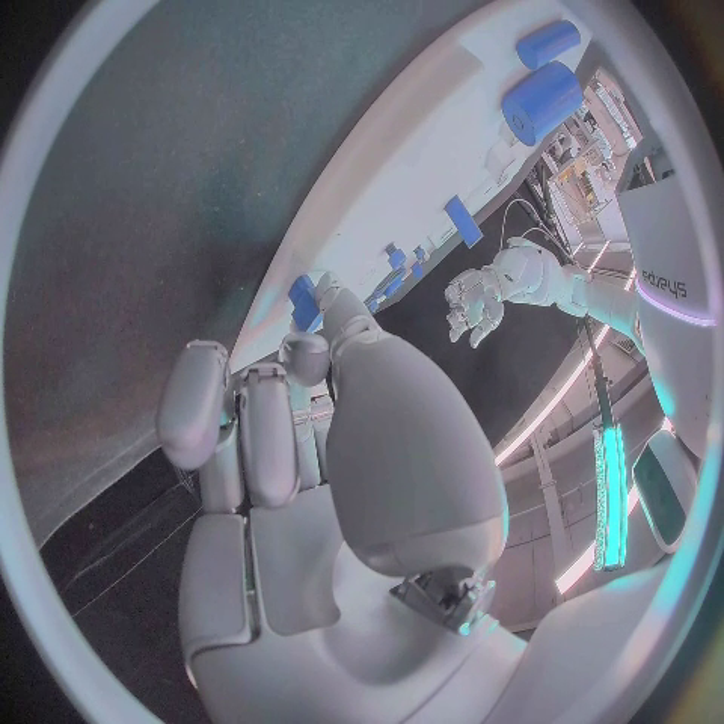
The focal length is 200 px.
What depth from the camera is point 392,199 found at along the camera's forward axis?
86 millimetres

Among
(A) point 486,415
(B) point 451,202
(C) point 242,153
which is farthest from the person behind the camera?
(A) point 486,415

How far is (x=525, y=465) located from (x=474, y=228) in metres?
2.912

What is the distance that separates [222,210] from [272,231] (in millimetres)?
28

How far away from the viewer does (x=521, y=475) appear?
188.1 cm

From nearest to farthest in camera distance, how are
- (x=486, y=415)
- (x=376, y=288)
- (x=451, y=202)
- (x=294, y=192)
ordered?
(x=294, y=192) < (x=451, y=202) < (x=376, y=288) < (x=486, y=415)

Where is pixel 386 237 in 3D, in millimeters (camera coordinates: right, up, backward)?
(22, 67, -127)

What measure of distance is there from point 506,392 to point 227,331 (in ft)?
4.665

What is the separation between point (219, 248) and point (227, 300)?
31 mm

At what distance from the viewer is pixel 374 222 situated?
96 mm

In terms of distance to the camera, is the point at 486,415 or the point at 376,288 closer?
the point at 376,288

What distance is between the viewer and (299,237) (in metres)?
0.083

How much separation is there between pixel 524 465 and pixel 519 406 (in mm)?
1533

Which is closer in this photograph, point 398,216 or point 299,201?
point 299,201

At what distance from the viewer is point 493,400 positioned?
1.086 m

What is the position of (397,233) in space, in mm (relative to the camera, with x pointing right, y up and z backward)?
(30, 73, -132)

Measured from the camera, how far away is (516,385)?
41.55 inches

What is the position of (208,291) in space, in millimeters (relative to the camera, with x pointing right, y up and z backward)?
(-64, 24, -74)

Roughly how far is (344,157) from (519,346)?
1.378 metres

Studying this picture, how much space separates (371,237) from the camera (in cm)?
11.0

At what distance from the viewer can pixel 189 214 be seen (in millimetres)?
42

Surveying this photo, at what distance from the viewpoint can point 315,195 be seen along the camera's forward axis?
72mm

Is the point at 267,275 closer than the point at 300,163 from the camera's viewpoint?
No
